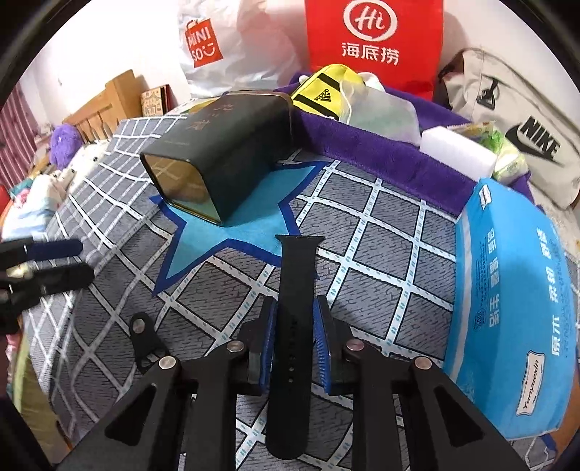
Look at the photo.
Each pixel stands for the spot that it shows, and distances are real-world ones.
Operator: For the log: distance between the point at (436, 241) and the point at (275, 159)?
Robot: 15.1 cm
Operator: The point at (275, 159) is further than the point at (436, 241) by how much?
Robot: 4.6 cm
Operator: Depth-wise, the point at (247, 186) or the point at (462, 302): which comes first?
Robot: the point at (462, 302)
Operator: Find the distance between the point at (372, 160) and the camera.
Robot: 17.3 cm
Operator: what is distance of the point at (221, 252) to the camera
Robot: 14.6 cm
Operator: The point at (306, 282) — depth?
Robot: 13.1 cm
